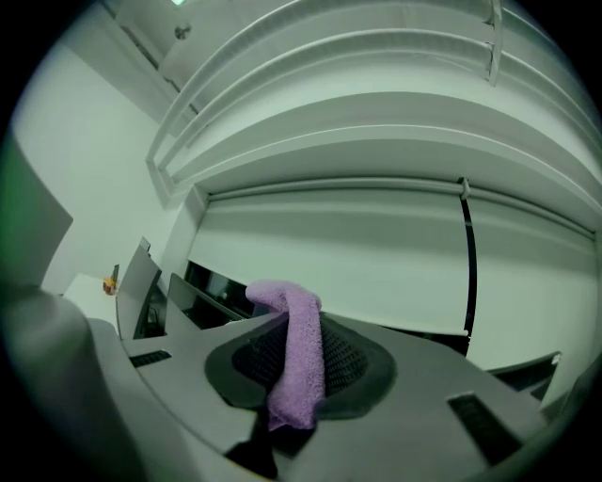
- Along the viewing direction, how far away is pixel column 272, row 367? No need to be exact.
- 3 inches
- Camera distance of pixel column 193, row 190? No need to be exact.
- 43 inches
- For pixel column 185, row 262 and pixel column 319, row 265, which is farther from the camera?
- pixel column 185, row 262
